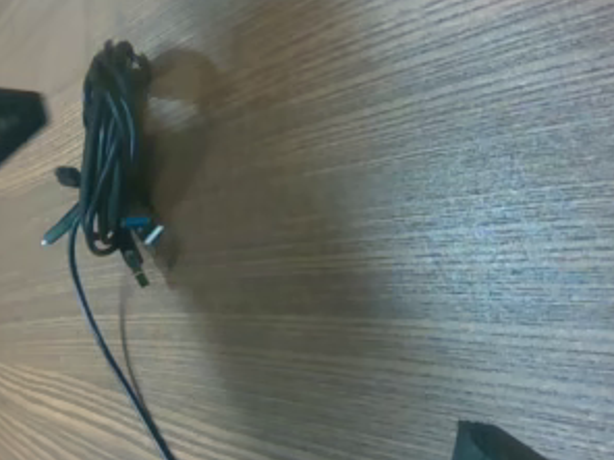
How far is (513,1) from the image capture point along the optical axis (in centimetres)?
17.5

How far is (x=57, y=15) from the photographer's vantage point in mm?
388

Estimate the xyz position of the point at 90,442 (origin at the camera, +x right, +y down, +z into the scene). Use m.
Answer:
(-0.119, 0.117, 0.359)

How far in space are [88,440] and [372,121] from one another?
25.6 centimetres

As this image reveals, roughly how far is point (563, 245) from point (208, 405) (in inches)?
6.41

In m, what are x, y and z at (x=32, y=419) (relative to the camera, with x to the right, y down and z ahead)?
(-0.180, 0.124, 0.424)

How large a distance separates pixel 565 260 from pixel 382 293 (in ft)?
0.187

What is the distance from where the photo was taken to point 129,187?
300mm

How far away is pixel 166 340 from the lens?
0.299m

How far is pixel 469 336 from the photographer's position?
0.186 metres

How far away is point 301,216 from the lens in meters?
0.233

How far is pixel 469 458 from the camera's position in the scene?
0.094 m

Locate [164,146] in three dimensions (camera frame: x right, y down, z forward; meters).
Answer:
(-0.065, -0.038, 0.298)

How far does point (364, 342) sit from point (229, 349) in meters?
0.071

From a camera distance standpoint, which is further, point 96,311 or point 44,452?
point 44,452

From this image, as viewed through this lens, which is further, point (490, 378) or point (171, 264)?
point (171, 264)

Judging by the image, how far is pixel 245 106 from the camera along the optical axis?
0.833 feet

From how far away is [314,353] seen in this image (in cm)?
23.0

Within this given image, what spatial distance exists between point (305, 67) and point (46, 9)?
24.8 centimetres

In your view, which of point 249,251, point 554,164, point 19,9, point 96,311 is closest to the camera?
point 554,164

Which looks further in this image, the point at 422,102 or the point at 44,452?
the point at 44,452

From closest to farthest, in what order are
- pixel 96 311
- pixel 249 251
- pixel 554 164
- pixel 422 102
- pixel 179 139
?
pixel 554 164 < pixel 422 102 < pixel 249 251 < pixel 179 139 < pixel 96 311

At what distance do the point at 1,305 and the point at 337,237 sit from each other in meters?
0.342
